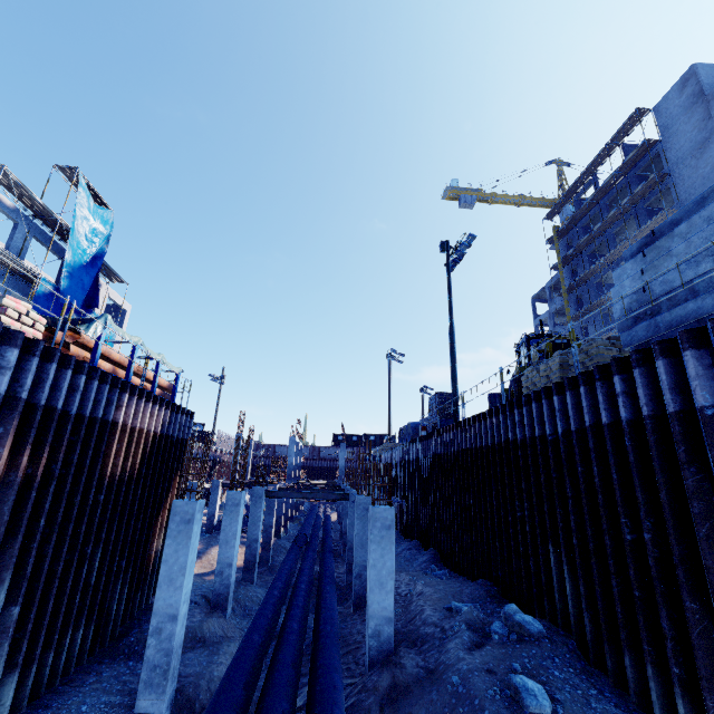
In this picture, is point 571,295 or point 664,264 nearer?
point 664,264

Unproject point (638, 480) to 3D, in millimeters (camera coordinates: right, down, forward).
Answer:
(5113, 2238, 6480)

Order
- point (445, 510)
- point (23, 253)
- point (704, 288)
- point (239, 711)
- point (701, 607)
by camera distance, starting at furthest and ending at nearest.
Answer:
1. point (23, 253)
2. point (445, 510)
3. point (704, 288)
4. point (239, 711)
5. point (701, 607)

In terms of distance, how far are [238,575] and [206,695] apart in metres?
12.9

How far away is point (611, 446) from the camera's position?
7.14 metres

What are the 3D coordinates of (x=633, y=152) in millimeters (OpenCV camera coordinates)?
(26853, -19909, 34719)

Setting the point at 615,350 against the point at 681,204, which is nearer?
the point at 615,350

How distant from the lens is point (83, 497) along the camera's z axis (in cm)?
916

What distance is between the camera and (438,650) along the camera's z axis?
8.39 meters

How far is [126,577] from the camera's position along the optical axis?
37.0 feet

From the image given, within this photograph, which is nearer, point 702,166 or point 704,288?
point 704,288

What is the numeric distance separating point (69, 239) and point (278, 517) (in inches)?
924

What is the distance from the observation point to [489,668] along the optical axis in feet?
23.1

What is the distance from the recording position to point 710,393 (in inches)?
213

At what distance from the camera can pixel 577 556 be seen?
792cm

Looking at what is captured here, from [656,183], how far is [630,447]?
39292mm

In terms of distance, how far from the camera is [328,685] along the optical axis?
20.9 ft

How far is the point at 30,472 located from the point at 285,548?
20608 mm

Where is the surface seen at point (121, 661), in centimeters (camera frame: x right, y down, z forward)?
(-637, 821, 964)

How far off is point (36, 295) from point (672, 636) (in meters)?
29.0

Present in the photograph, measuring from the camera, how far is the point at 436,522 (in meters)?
18.1

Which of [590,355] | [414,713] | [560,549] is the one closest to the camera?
[414,713]

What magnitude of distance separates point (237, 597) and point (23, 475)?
11.2 meters
